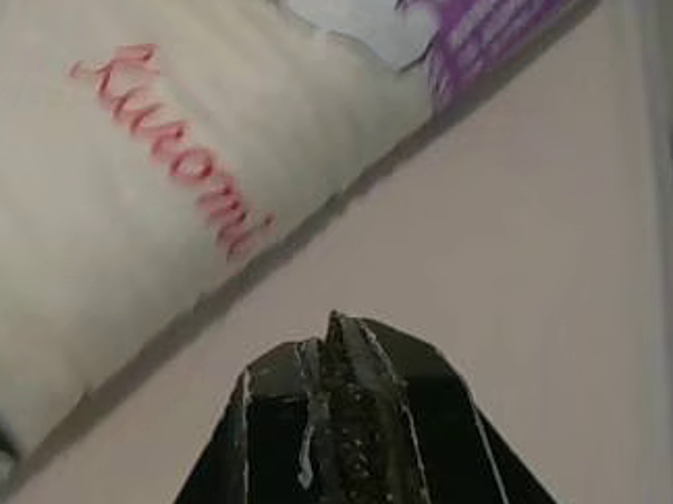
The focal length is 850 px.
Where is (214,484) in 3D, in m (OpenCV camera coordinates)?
(-0.011, 0.021, 0.076)

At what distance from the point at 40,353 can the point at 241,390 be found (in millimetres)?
328

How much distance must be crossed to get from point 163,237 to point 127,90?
0.269 feet

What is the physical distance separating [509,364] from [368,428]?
36.7cm

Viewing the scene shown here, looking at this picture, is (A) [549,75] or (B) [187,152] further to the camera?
(A) [549,75]

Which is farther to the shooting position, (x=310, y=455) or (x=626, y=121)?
(x=626, y=121)

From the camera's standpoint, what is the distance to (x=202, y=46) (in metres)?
0.444

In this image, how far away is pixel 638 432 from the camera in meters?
0.410

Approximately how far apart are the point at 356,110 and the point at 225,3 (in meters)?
0.092

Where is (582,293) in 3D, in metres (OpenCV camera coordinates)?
(0.125, 0.022, 0.448)

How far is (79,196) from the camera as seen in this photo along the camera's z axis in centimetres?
39.9

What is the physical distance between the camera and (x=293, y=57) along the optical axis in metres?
0.441

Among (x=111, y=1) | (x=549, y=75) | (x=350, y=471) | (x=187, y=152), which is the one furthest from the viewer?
(x=549, y=75)

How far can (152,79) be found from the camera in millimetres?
433

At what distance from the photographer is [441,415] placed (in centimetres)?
7.7

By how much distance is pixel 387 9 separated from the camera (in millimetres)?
454

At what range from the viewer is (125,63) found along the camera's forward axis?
0.440 m

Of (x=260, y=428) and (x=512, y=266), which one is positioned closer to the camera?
(x=260, y=428)

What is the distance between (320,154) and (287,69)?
0.154 ft

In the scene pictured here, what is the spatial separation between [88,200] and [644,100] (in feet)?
1.077

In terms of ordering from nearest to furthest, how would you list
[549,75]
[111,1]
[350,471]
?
1. [350,471]
2. [111,1]
3. [549,75]

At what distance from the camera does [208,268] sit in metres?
0.431

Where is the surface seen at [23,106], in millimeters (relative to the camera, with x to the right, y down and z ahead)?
(-161, -75, 426)
